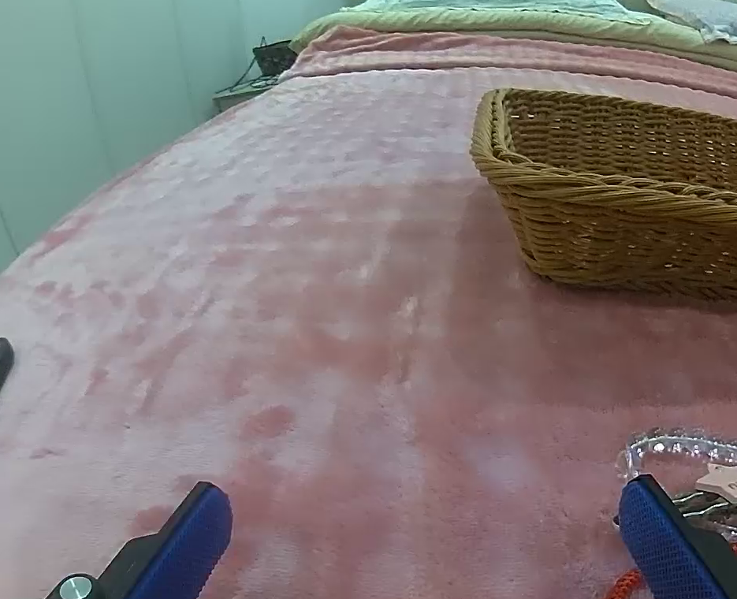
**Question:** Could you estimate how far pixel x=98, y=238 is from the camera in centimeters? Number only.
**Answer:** 34.3

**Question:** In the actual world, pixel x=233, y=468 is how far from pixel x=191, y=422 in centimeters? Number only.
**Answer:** 3.1

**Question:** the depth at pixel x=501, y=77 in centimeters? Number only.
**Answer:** 73.1

